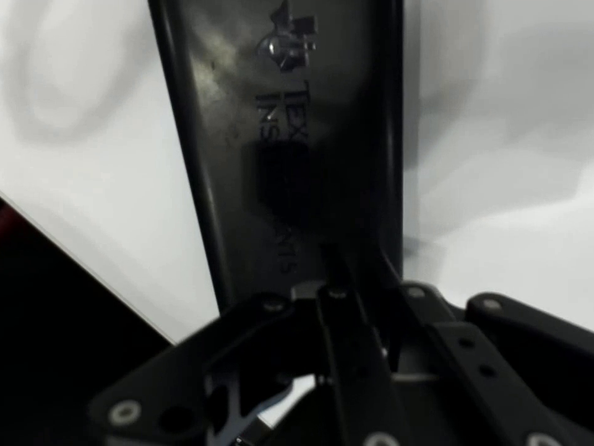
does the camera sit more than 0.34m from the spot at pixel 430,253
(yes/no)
No
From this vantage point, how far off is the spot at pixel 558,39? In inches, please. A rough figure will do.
Around 7in.
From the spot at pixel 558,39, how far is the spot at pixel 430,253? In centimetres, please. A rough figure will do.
approx 10cm
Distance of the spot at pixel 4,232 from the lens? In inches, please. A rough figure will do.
Close to 11in.
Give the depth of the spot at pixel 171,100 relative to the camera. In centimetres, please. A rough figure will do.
16cm, roughly.
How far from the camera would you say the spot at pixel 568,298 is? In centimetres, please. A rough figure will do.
Its depth is about 23cm.
